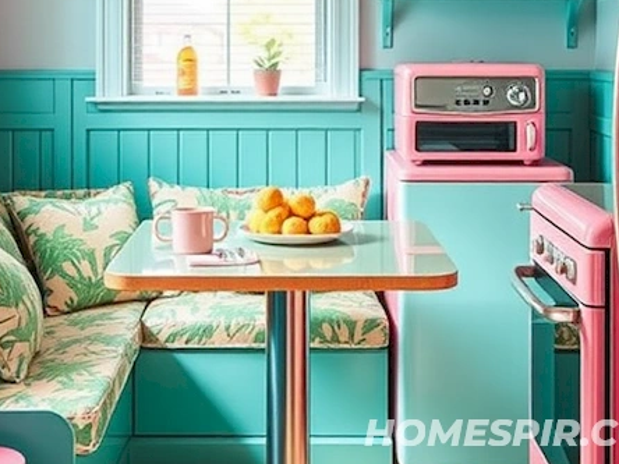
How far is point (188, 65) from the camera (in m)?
4.359
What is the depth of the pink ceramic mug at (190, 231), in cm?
286.9
